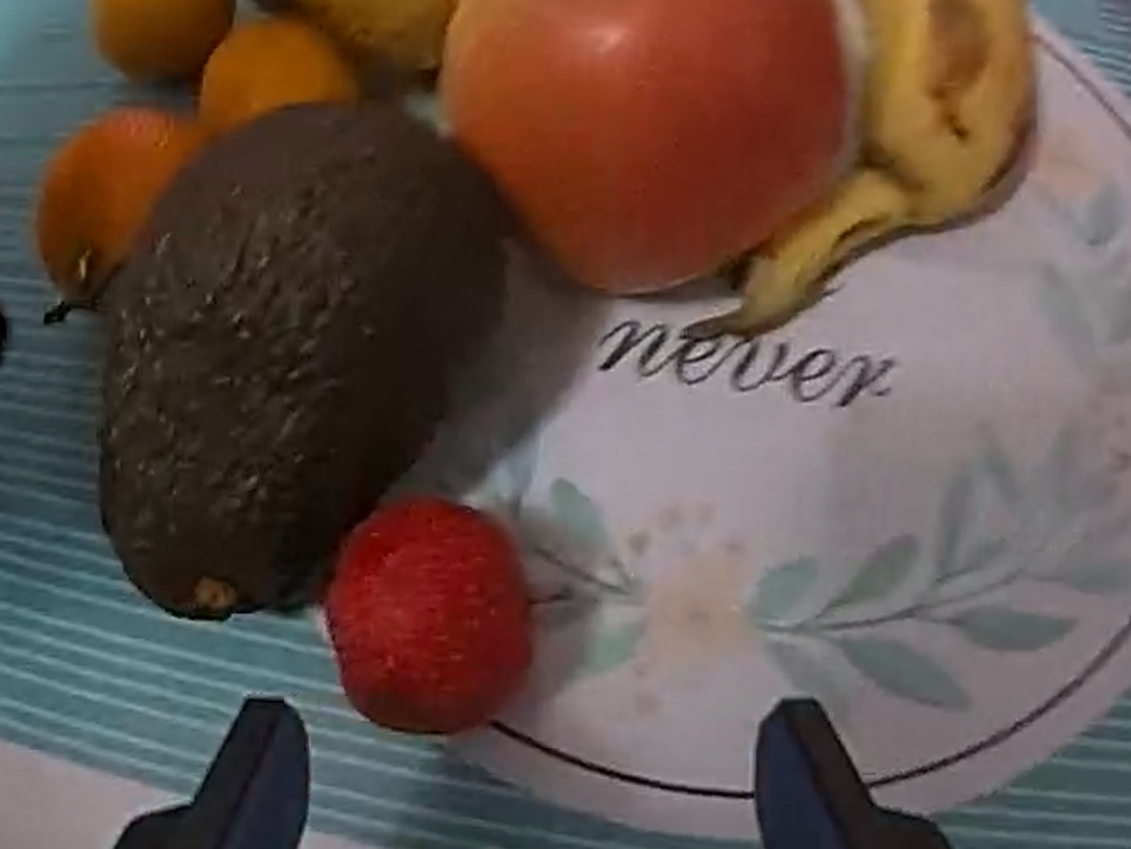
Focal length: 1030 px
Input: If you ran np.flipud on the photo, which side would the dark pebbled avocado appear on, left or right?
A: left B: right
Output: A: left
Input: Moving sideways, through which edge could the dark pebbled avocado leave the frame after the shorter trip: right or left?
A: left B: right
Output: A: left
